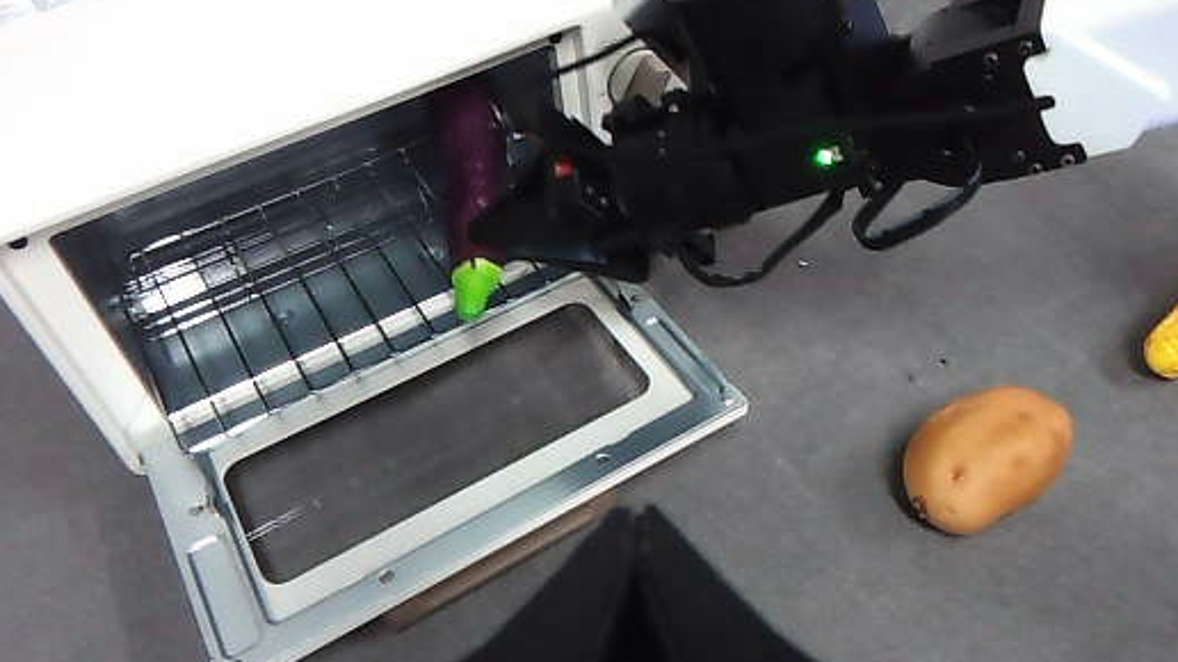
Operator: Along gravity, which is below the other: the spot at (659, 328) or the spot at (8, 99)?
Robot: the spot at (659, 328)
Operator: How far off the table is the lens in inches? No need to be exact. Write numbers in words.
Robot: nineteen inches
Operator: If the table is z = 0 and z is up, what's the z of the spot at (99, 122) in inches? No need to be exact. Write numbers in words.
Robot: eight inches
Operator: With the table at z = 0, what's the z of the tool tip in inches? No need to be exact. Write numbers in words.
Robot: fifteen inches
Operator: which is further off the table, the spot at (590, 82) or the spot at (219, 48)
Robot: the spot at (219, 48)
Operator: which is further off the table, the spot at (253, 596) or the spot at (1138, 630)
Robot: the spot at (253, 596)
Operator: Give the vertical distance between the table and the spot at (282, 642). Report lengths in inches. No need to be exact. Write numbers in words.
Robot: two inches
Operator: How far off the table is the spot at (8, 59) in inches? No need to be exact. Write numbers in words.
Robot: eight inches
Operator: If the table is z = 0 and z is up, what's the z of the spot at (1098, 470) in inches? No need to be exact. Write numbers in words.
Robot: zero inches
